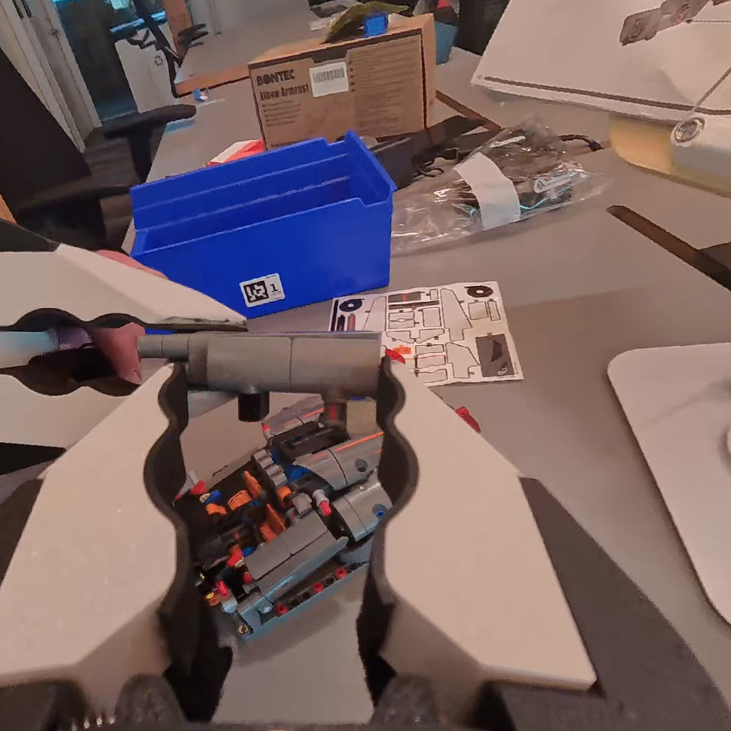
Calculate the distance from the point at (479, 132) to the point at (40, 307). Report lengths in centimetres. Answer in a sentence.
The Euclidean distance from the point at (479, 132) to the point at (40, 307) measures 81.4 centimetres.

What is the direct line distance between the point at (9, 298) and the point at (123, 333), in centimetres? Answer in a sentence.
A string stretched from the point at (9, 298) to the point at (123, 333) would measure 7.1 centimetres.

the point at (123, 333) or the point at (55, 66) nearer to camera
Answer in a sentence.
Comparing how far the point at (123, 333) and the point at (55, 66) are from the camera, the nearer is the point at (123, 333).

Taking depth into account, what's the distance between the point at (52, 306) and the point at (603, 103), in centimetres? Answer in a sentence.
Taking depth into account, the point at (52, 306) and the point at (603, 103) are 32.1 centimetres apart.

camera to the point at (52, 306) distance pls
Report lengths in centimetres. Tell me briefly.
The point at (52, 306) is at a depth of 15.3 centimetres.

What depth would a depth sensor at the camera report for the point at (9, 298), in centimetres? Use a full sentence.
The camera's distance to the point at (9, 298) comes out to 15.6 centimetres.

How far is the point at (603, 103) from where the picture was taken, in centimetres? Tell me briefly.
The point at (603, 103) sits 33.6 centimetres from the camera.

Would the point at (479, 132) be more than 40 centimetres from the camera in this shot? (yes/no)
yes

